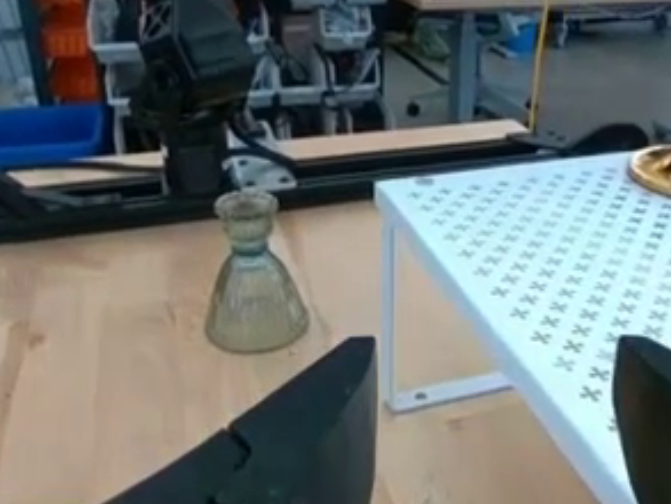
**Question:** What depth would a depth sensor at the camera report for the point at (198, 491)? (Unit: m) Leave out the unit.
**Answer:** 0.064

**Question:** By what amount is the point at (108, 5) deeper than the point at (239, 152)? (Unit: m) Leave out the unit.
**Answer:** 1.565

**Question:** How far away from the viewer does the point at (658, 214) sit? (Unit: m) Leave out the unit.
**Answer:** 0.336

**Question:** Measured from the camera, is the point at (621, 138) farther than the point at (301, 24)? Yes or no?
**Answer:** no

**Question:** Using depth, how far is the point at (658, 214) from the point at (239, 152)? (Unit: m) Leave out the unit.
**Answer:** 0.414

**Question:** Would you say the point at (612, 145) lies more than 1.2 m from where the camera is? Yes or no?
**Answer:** no

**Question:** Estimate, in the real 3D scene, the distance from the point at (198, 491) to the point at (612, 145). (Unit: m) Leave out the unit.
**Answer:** 0.735

